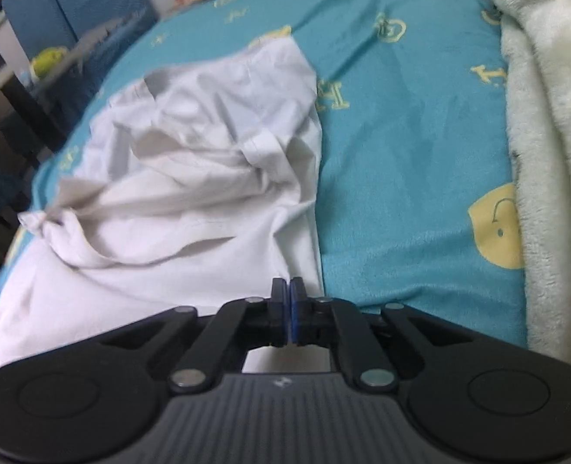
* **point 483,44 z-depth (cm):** 28
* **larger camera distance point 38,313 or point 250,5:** point 250,5
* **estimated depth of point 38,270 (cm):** 21
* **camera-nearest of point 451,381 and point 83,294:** point 451,381
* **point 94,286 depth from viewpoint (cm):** 19
